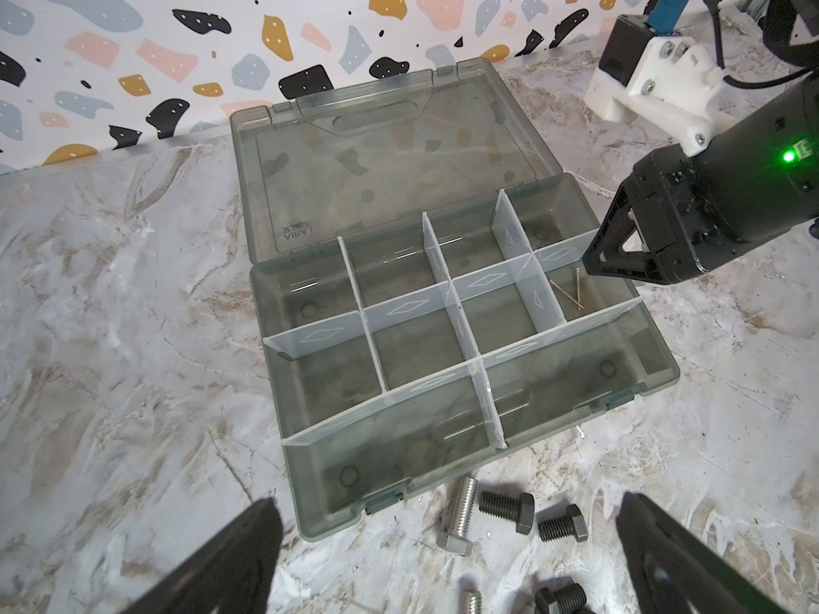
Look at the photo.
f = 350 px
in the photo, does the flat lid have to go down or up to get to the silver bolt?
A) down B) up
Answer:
A
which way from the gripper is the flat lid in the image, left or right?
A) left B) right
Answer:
A
